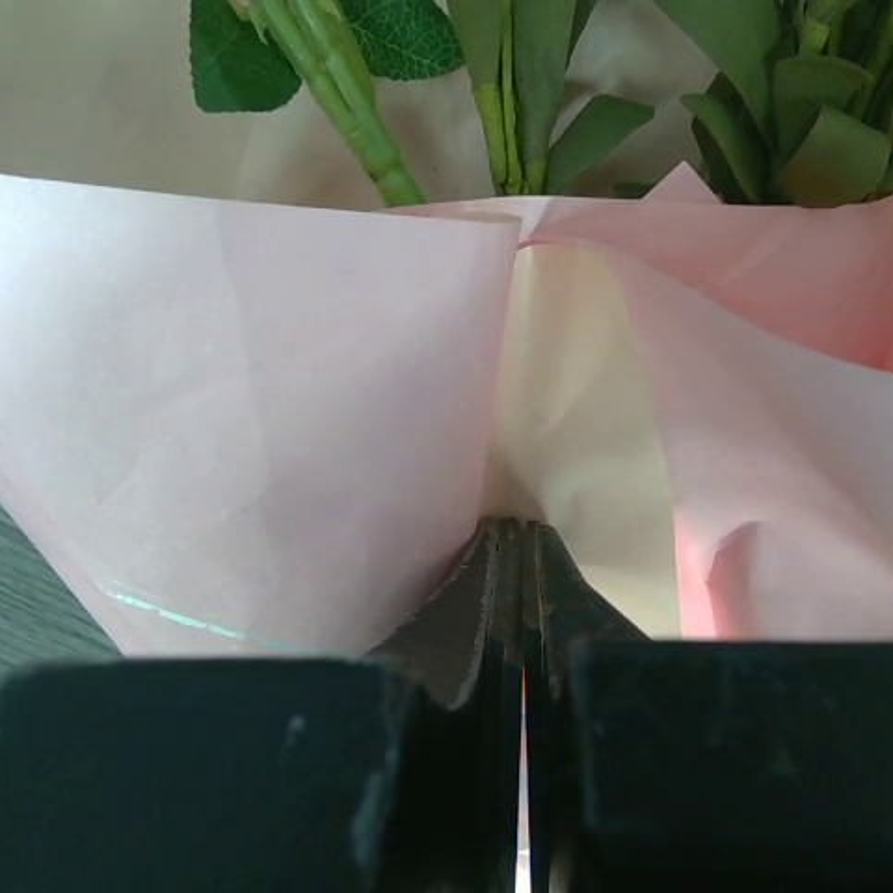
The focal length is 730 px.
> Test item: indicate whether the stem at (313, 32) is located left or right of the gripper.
Left
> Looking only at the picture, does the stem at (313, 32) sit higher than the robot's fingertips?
Yes
